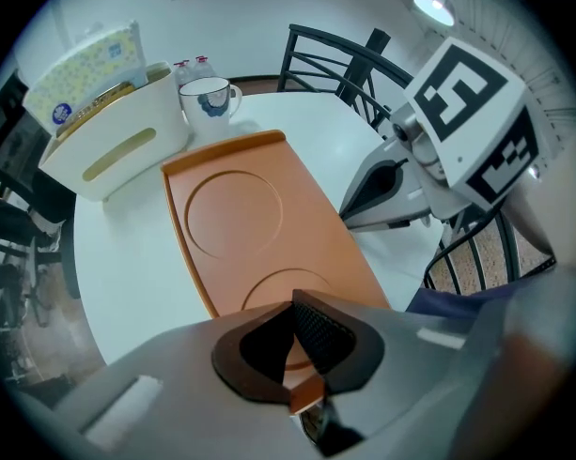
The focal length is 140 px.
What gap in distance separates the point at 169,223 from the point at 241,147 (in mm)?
136

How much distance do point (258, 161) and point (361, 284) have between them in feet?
0.520

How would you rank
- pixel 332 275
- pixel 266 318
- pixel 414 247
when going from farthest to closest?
pixel 414 247 → pixel 332 275 → pixel 266 318

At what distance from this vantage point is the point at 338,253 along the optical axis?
12.6 centimetres

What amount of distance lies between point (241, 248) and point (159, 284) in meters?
0.137

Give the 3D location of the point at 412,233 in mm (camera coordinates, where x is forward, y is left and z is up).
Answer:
(268, -290, -9)

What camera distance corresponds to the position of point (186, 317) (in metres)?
0.133

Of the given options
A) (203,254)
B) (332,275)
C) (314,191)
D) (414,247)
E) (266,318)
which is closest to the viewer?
(266,318)

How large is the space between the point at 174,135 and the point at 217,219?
0.539 feet

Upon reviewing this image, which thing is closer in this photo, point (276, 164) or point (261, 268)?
point (261, 268)

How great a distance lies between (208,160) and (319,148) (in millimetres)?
226

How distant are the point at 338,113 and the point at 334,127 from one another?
97 mm

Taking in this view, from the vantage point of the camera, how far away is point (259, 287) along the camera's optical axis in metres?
0.102

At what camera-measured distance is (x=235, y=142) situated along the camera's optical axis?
0.400 feet

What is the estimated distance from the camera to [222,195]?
11.5 cm

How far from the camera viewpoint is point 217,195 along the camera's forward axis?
0.373 ft

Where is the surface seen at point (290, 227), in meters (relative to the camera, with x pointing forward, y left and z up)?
(0.122, -0.002, 0.002)

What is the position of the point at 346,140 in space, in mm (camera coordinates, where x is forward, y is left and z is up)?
(298, -143, 219)

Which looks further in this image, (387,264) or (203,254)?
(387,264)

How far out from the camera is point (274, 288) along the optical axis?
10.4cm

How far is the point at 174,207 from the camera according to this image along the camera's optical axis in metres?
0.098

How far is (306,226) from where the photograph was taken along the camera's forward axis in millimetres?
126
